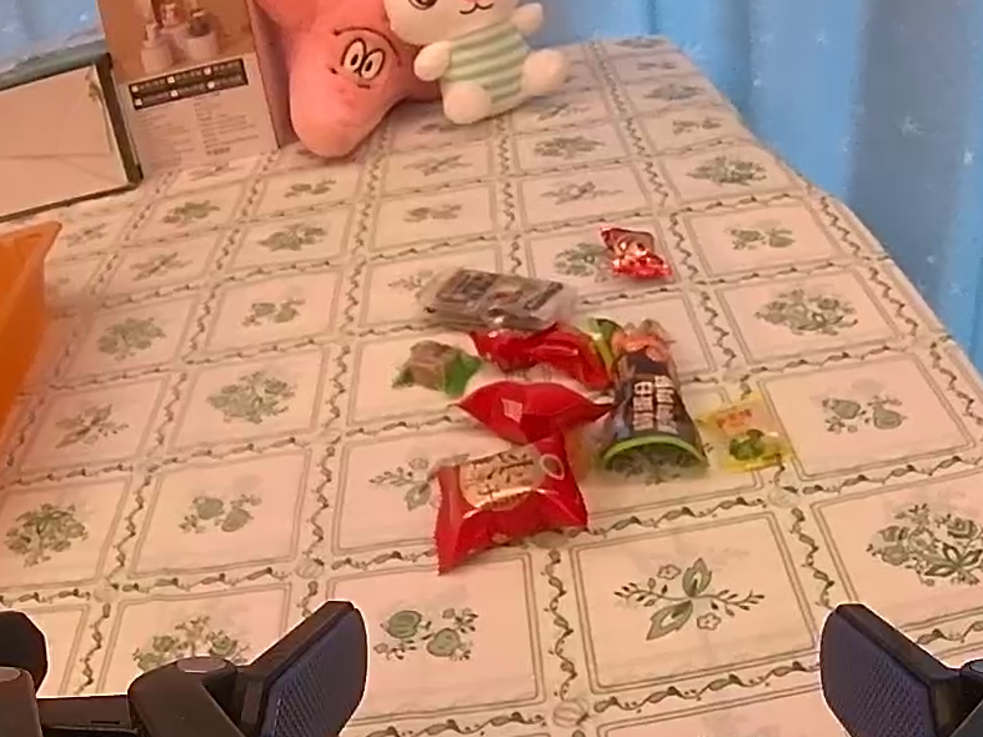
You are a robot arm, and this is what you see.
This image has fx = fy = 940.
**Question:** If a printed copy of the photo were rotated by 180 degrees twice, where would the dark bar near (648, 419) be, right or left?
**Answer:** right

**Question:** If pixel rows were numbered from the bottom of the photo upward, which of the small yellow-green sachet near (748, 437) or the grey packet near (493, 296) would sit on a higher-numbered row?
**Answer:** the grey packet

**Question:** Claim one: the small yellow-green sachet near (748, 437) sits left of the big red packet near (503, 496). Claim two: the small yellow-green sachet near (748, 437) sits right of the big red packet near (503, 496). Which claim is false, the second claim or the first claim?
**Answer:** the first claim

**Question:** Counting objects from the left edge of the photo, would the grey packet near (493, 296) be counted before the dark bar near (648, 419)?
**Answer:** yes

**Question:** With the camera looking straight north, which compass direction, east or west, leads from the grey packet near (493, 296) toward the small yellow-green sachet near (748, 437)?
**Answer:** east

